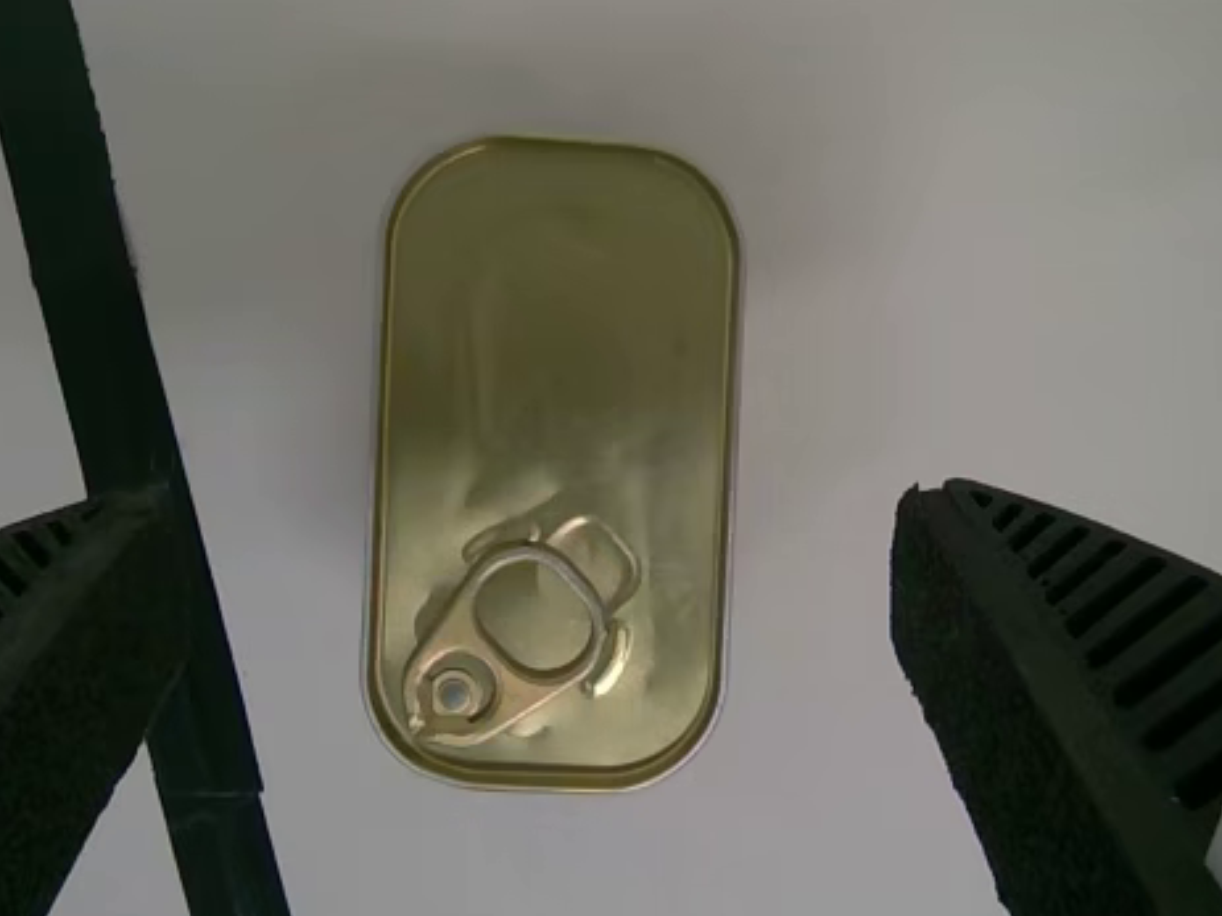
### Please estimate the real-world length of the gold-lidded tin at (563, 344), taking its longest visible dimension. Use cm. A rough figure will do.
10 cm

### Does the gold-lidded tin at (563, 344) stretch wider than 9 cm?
No

